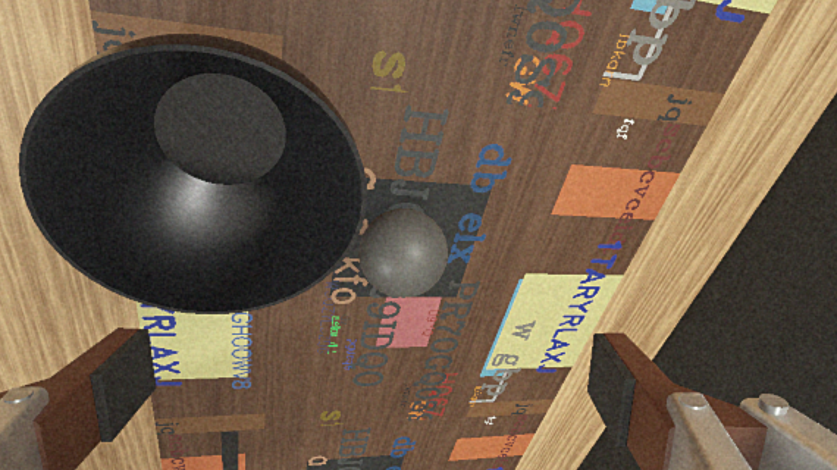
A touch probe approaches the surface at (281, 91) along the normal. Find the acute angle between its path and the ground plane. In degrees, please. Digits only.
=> 44
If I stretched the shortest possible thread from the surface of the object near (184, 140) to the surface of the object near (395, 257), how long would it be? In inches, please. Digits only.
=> 1.0
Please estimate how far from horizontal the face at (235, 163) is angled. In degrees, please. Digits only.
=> 0
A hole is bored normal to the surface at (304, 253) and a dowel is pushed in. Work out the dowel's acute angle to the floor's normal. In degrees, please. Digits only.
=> 72
